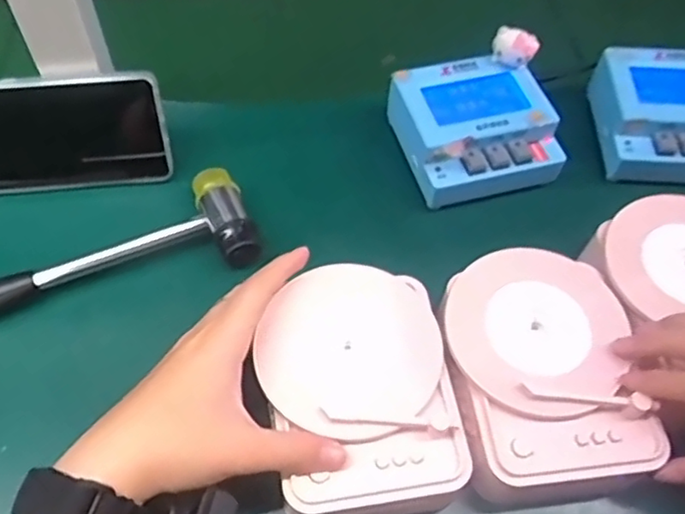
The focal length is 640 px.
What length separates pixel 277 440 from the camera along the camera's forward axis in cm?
31.6

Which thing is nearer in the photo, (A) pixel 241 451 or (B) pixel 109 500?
(B) pixel 109 500

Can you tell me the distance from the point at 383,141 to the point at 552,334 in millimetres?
206

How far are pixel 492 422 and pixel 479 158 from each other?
0.192 metres

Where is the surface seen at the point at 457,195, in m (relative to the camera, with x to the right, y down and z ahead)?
(0.081, -0.043, 0.453)

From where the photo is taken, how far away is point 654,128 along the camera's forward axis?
1.524 ft

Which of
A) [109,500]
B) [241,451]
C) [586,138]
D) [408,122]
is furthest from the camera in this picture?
[586,138]

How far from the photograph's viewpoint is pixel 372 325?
1.191 feet

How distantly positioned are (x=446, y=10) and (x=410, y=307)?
1.669 ft

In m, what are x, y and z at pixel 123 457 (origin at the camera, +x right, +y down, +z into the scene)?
(-0.098, 0.090, 0.287)

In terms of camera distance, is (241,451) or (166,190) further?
(166,190)

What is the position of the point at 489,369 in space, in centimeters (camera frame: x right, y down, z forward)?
(7.9, 6.1, 34.8)

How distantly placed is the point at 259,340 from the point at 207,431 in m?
0.063

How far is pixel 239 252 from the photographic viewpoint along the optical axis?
1.369 ft

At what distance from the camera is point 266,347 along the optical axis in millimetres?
349

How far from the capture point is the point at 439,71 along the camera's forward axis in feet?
1.571

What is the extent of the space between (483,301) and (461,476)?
9.9cm

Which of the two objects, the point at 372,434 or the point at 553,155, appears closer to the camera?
the point at 372,434

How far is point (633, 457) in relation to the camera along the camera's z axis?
0.332m

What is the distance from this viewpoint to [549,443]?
0.334 metres

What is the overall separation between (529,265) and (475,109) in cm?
13.8

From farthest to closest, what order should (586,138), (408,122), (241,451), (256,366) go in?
(586,138) → (408,122) → (256,366) → (241,451)

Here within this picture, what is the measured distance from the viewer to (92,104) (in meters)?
0.728
